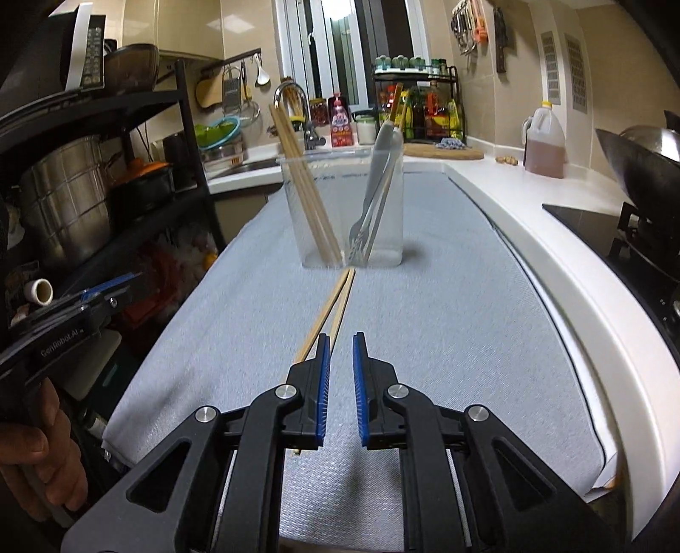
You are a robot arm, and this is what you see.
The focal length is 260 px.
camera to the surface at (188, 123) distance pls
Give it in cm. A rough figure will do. It's 65 centimeters away.
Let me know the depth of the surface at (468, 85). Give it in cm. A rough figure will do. Around 77 centimeters.
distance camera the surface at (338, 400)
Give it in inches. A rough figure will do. Estimated at 8 inches.
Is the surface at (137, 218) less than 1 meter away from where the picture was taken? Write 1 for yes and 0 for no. 1
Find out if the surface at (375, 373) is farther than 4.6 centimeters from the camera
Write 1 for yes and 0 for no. 1
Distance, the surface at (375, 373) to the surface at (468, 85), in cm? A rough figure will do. About 121 centimeters, straight-line.
